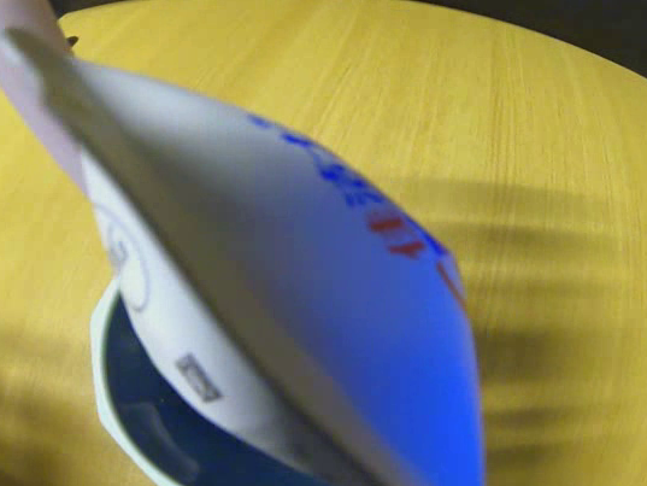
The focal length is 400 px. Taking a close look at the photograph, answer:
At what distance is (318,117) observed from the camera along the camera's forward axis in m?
0.273

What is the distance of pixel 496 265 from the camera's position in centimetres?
21.9

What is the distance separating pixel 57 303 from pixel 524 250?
0.316m

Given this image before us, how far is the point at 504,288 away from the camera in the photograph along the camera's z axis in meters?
0.213

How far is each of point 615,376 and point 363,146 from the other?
0.245 meters

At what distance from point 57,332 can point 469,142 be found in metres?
0.327

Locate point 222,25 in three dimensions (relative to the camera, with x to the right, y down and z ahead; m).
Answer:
(-0.099, -0.266, 0.342)

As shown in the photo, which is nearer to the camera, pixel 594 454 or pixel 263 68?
pixel 594 454

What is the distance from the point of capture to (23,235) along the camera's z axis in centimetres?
24.6

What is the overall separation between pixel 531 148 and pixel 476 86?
8.0cm

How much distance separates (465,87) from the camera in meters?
0.286

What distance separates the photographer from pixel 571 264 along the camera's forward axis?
0.217m

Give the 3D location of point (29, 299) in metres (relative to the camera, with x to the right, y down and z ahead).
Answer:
(-0.216, 0.042, 0.223)

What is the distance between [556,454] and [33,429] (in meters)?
0.346

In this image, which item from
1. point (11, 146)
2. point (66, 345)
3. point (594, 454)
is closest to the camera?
point (594, 454)

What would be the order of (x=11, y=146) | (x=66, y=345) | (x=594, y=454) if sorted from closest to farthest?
(x=594, y=454) → (x=66, y=345) → (x=11, y=146)

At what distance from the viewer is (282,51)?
12.32 inches

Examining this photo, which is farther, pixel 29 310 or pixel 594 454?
pixel 29 310

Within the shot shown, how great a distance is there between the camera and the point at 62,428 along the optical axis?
0.604 feet

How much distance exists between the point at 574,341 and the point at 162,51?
451 millimetres

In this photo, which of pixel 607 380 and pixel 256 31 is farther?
pixel 256 31

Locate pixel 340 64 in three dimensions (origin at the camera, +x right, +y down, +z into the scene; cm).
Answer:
(1.7, -17.4, 30.1)

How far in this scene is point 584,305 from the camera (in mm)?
205
